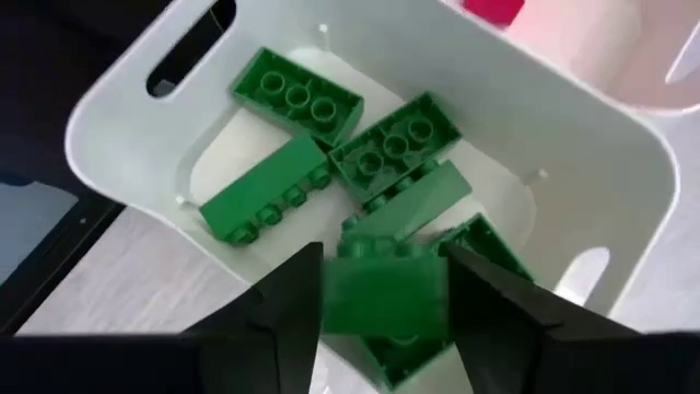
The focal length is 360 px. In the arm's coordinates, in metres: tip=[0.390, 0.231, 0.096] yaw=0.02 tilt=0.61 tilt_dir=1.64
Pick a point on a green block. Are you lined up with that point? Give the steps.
Green block: at (385, 294)
Where the gripper would land if it went straight down: (382, 259)
Offset right in the picture ≈ -0.001 m
Offset up in the picture ≈ -0.011 m
Picture right, in the arm's axes = (cos(yaw), sin(yaw)) = (cos(0.02), sin(0.02)) = (1.000, 0.020)
Picture up, in the arm's axes = (-sin(yaw), cos(yaw)) = (-0.020, 1.000)
Move = offset right · picture right + offset up · picture up = -0.001 · (1.000, 0.020) + (-0.011) · (-0.020, 1.000) = (-0.001, -0.011) m
Target = tip + move = (0.390, 0.231) + (-0.001, -0.011) = (0.389, 0.220) m
Length of the move = √((-0.001)² + (-0.011)²) = 0.011 m
Lined up (within 0.02 m)? 0.011 < 0.02, so yes
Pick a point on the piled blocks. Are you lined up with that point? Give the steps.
Piled blocks: at (327, 148)
Where the gripper would land if it went straight down: (382, 259)
Offset right in the picture ≈ -0.024 m
Offset up in the picture ≈ 0.061 m
Picture right, in the arm's axes = (cos(yaw), sin(yaw)) = (cos(0.02), sin(0.02)) = (1.000, 0.020)
Picture up, in the arm's axes = (-sin(yaw), cos(yaw)) = (-0.020, 1.000)
Move = offset right · picture right + offset up · picture up = -0.024 · (1.000, 0.020) + 0.061 · (-0.020, 1.000) = (-0.025, 0.061) m
Target = tip + move = (0.390, 0.231) + (-0.025, 0.061) = (0.365, 0.292) m
Length of the move = √((-0.025)² + 0.061²) = 0.066 m
Lined up (within 0.02 m)? 0.066 ≥ 0.02, so no
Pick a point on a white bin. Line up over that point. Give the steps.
White bin: at (120, 115)
Where the gripper would land if it went straight down: (382, 259)
Offset right in the picture ≈ -0.104 m
Offset up in the picture ≈ 0.058 m
Picture right, in the arm's axes = (cos(yaw), sin(yaw)) = (cos(0.02), sin(0.02)) = (1.000, 0.020)
Picture up, in the arm's axes = (-sin(yaw), cos(yaw)) = (-0.020, 1.000)
Move = offset right · picture right + offset up · picture up = -0.104 · (1.000, 0.020) + 0.058 · (-0.020, 1.000) = (-0.105, 0.056) m
Target = tip + move = (0.390, 0.231) + (-0.105, 0.056) = (0.285, 0.287) m
Length of the move = √((-0.105)² + 0.056²) = 0.119 m
Lined up before the move (within 0.02 m)? 0.119 ≥ 0.02, so no
